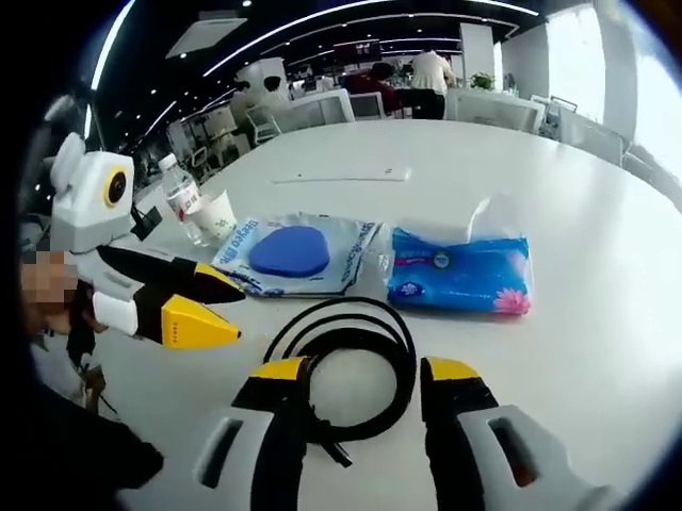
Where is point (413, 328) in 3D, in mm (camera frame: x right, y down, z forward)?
(49, 61, 194)

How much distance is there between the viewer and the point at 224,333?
11.5 centimetres

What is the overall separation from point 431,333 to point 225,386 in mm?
207

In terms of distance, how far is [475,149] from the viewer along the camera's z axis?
1.595 ft

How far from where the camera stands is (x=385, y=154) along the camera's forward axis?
503mm

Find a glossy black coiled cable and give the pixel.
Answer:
[346,357]

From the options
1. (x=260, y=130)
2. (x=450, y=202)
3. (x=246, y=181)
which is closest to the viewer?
(x=450, y=202)

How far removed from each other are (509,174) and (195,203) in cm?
59.8

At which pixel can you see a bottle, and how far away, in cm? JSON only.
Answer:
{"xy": [181, 197], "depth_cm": 27.1}

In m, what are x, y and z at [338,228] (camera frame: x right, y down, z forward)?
(-0.027, -0.041, 0.288)

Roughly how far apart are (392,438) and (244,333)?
17.9 centimetres

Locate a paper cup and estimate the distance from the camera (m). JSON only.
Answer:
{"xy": [218, 218], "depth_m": 0.287}

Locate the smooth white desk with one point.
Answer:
[597,319]

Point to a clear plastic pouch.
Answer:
[346, 256]

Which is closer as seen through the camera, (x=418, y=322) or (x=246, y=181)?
(x=418, y=322)

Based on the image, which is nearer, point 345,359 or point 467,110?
point 345,359

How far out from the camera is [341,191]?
394 mm

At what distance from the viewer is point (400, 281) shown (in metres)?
0.20

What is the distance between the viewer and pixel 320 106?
35.80 inches

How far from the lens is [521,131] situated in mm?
679

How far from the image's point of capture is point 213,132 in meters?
3.75

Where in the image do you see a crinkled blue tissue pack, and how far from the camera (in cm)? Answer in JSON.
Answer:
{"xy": [460, 273], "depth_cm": 18.9}

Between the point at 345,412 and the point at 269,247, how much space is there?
0.726 ft
